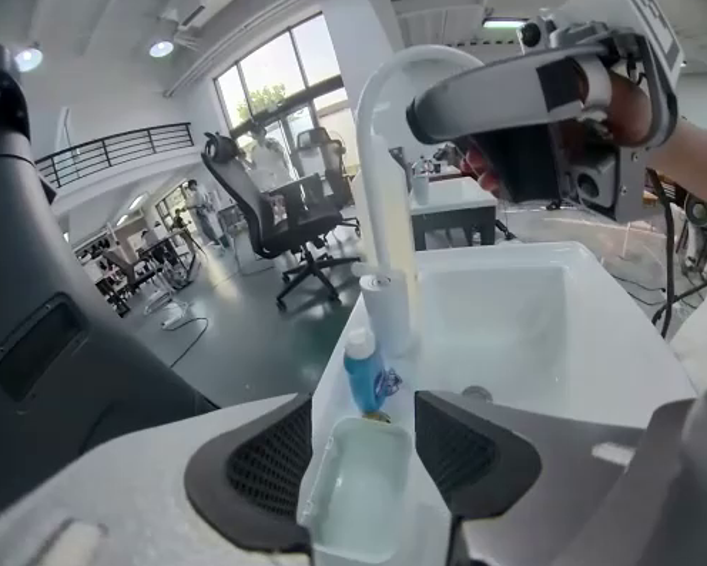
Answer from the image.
Depth of the blue bottle located at x=364, y=372 from the viewer? (Unit: millimetres)
184 mm
How far away does the spot at pixel x=522, y=378 sit from the point where this was shot? (Unit: millimetres)
321 mm
Next, the distance between the blue bottle located at x=364, y=372 and the white sink located at x=506, y=324. (Unit: millimetres)
388 mm
So how far away from us is the white sink located at x=506, y=324 in this picture? (Unit: millimetres)
400 mm
Estimate, in the real 3D scene, the distance from the spot at pixel x=280, y=247 to the spot at pixel x=302, y=210. (Unit: millimetres)
260 mm
